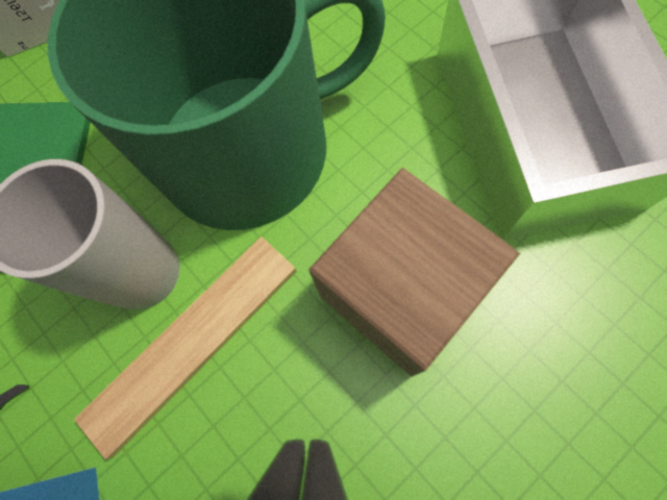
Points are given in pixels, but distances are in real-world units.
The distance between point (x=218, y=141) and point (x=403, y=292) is 3 inches.
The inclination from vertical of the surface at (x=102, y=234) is 1°.
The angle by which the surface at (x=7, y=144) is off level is 0°.
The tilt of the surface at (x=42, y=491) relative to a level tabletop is 90°.
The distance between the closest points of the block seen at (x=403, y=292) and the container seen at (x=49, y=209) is 3 inches.
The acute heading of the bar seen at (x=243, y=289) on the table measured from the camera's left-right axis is 46°.
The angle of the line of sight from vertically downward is 18°.
